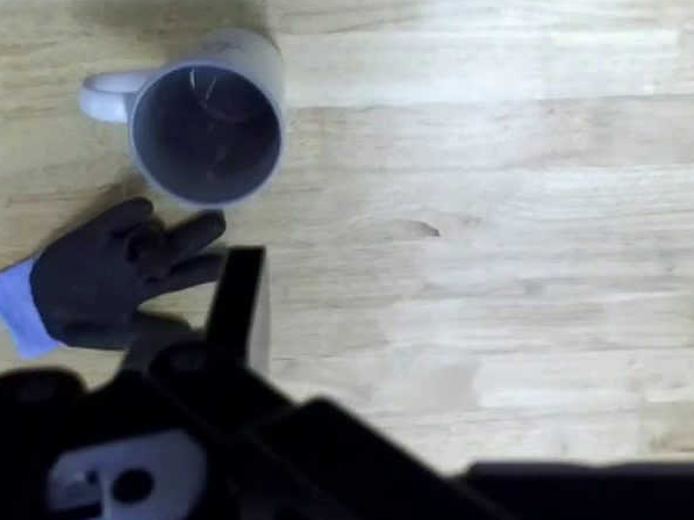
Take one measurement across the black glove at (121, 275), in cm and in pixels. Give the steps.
Real span ≈ 12.5 cm
Opposite edges: (34, 300), (198, 254)
Apparent span = √((198 - 34)² + (300 - 254)²) = 170 px
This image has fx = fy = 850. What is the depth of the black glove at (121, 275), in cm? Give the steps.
Distance = focal length · real span / apparent span = 850 · 12.5 / 170 = 62.5 cm
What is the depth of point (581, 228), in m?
0.615
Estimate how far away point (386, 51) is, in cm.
56.7
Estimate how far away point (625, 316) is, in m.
0.643
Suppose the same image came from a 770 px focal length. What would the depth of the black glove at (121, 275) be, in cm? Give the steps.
Distance = focal length · real span / apparent span = 770 · 12.5 / 170 = 56.6 cm
